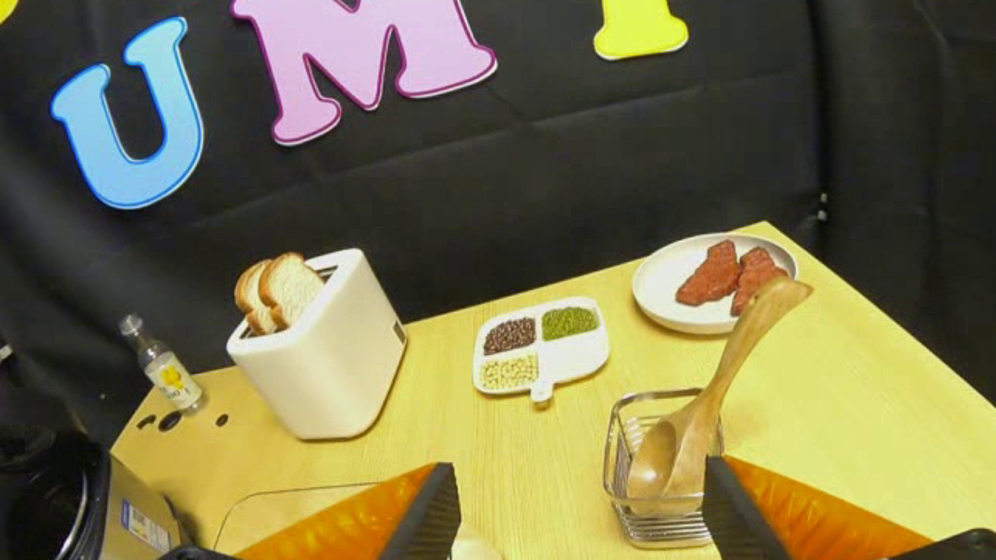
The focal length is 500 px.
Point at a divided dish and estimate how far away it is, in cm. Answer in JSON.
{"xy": [540, 348], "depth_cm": 54.9}
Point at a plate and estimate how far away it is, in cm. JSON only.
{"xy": [664, 293], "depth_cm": 60.6}
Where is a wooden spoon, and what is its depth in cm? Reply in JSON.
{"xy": [719, 379], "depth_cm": 28.4}
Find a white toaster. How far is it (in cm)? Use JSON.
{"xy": [323, 356], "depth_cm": 44.3}
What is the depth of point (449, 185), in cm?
72.2
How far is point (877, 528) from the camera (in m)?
0.079
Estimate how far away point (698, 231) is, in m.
0.890
